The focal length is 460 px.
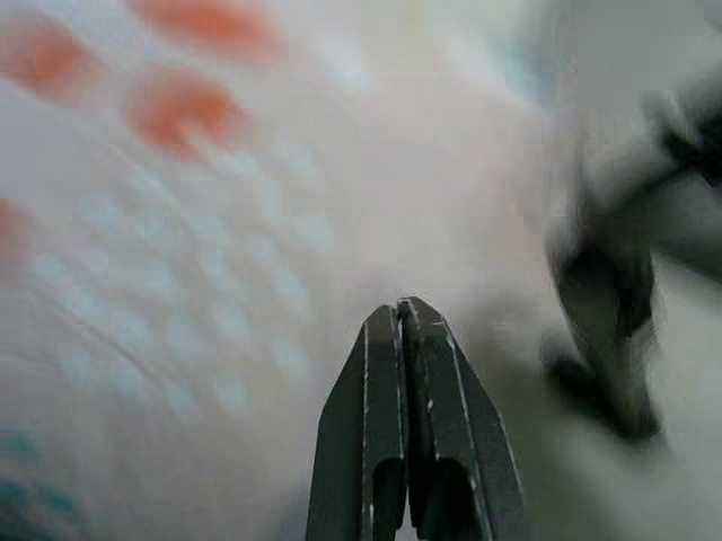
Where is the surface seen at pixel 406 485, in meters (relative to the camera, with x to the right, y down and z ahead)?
(0.006, 0.033, 0.071)

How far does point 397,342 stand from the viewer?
8.6 cm

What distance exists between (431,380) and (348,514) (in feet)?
0.08

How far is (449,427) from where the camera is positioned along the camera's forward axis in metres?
0.07

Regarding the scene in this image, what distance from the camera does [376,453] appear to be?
0.215ft

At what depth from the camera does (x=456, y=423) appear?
6.9 cm

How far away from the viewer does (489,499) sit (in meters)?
0.06

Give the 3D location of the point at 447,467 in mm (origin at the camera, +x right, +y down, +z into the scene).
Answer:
(11, 28, 65)

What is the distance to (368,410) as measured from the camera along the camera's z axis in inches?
2.78

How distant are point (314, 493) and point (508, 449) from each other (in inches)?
1.17

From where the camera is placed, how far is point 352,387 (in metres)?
0.08

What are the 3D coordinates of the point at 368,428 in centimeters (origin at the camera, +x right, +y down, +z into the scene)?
(0.0, 2.4, 6.8)

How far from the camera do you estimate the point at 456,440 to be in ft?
0.22

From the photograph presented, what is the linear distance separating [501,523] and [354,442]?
2.2cm

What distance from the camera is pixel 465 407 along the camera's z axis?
7.2 cm
